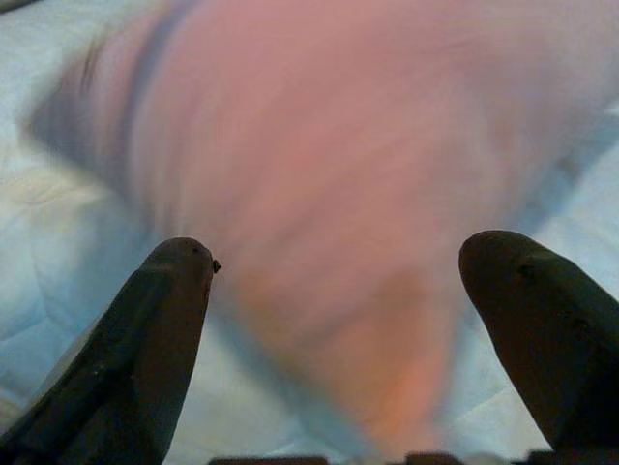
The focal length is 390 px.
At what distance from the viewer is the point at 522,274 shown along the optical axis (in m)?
0.080

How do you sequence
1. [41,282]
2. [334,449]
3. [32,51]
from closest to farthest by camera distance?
[334,449]
[41,282]
[32,51]

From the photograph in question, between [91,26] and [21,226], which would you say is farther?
[91,26]

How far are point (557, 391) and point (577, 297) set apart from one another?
19 mm

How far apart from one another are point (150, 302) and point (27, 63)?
0.530 m

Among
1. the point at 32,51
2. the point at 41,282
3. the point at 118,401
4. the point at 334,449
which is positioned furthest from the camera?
the point at 32,51

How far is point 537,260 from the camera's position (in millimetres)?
79

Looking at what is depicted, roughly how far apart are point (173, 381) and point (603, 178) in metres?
0.308

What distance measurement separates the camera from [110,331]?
6.4cm

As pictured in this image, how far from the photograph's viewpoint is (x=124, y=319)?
0.066m

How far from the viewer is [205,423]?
8.08 inches

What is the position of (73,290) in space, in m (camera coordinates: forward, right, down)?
(0.251, -0.150, 0.038)

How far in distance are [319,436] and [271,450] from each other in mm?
26

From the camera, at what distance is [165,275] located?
7.8 centimetres

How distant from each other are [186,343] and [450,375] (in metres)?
0.148

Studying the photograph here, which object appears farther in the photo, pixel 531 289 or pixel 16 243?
pixel 16 243

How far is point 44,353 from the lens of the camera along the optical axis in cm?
24.1

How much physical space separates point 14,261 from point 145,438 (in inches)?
10.41

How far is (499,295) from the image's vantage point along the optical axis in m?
0.089

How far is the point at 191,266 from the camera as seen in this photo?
3.49 inches

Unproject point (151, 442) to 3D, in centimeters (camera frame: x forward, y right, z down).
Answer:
(6.8, -2.7, 3.6)

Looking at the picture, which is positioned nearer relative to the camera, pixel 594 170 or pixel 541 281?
pixel 541 281

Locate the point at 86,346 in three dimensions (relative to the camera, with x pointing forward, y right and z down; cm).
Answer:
(6.3, -3.6, 1.9)
